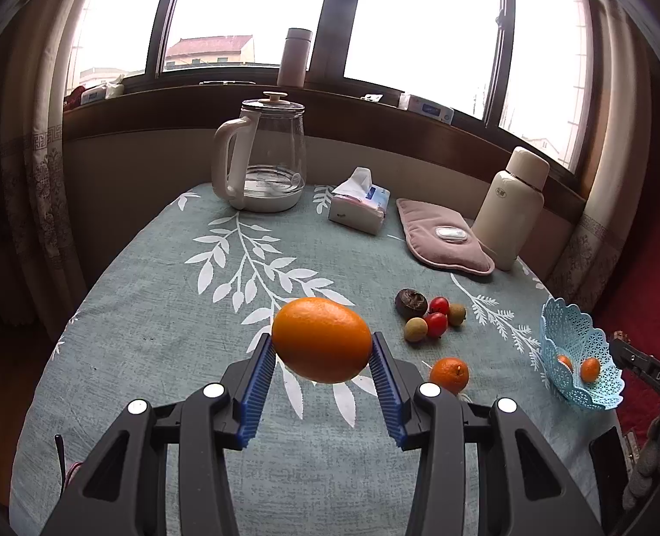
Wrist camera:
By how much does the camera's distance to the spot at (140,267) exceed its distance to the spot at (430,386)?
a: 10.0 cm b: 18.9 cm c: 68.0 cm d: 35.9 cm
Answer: b
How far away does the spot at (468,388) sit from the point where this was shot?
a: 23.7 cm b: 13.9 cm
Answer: a
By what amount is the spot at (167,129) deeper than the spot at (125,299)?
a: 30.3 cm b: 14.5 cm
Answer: a
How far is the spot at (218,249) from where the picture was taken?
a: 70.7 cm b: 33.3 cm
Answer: b
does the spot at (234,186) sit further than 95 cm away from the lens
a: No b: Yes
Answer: a
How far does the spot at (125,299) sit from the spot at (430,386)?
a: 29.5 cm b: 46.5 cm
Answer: a
